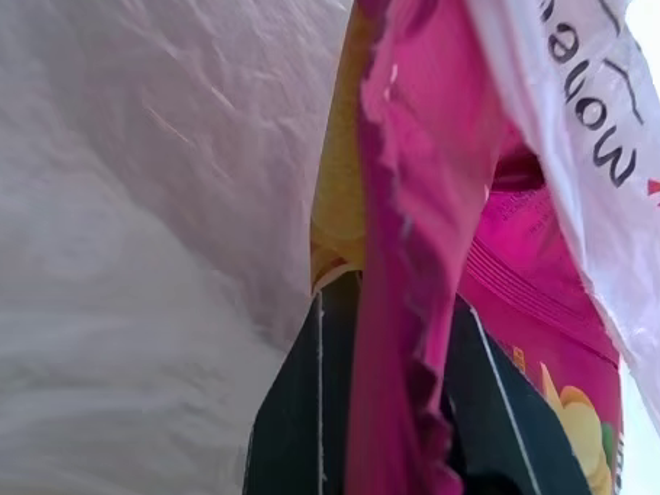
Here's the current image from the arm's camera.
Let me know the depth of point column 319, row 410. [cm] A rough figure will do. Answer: 7
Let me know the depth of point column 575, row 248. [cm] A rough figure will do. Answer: 11
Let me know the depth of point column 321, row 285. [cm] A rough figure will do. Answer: 9
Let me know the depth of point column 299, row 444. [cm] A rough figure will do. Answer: 6
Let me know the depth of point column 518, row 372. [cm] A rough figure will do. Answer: 7
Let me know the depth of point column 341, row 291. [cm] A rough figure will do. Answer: 8
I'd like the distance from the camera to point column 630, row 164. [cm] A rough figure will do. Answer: 11
